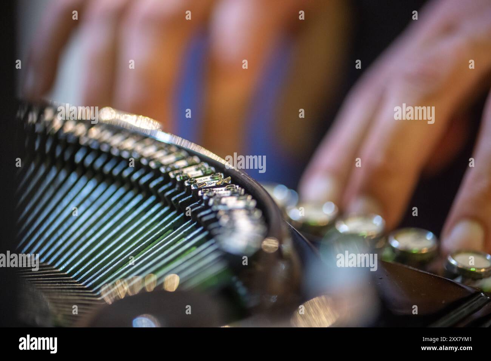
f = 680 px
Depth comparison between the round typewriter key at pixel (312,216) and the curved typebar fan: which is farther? round typewriter key
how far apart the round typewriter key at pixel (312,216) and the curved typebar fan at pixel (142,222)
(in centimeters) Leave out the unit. 5.8
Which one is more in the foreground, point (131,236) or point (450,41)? point (131,236)
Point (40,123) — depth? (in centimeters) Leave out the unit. 20.0
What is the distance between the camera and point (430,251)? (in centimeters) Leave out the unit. 18.8
